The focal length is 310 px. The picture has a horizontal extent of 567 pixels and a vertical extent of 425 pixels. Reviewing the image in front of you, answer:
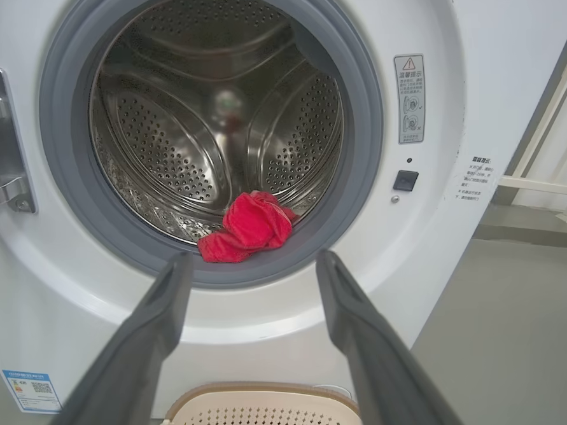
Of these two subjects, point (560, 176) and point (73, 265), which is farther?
point (560, 176)

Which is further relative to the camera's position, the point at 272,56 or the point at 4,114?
the point at 272,56

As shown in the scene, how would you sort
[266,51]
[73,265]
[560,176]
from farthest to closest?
1. [560,176]
2. [266,51]
3. [73,265]

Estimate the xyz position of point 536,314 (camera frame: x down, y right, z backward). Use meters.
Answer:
(0.315, 0.776, -0.970)

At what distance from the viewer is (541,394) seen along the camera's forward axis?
69.6cm

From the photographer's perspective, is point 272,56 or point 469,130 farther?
point 272,56

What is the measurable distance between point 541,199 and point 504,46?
5.712ft

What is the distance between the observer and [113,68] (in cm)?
57.6

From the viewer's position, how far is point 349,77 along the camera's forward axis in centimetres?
29.3

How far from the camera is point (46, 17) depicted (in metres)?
0.241

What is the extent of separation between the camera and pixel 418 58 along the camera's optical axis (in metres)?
0.295

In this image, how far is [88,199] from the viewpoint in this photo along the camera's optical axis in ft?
1.025

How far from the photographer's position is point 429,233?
0.362 m

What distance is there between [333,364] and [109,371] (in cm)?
45.0

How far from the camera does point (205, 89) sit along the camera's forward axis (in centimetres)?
61.3

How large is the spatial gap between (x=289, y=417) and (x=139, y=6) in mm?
549

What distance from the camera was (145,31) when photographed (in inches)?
21.73

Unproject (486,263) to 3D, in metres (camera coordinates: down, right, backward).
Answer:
(0.195, 0.767, -1.210)

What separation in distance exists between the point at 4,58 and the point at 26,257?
0.205 metres

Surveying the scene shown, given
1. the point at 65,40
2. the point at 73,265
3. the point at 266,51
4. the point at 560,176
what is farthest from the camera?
the point at 560,176

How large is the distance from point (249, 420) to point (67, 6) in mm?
553

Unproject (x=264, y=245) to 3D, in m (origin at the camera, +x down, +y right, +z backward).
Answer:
(0.043, -0.024, -0.394)

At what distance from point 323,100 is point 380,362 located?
2.067 ft
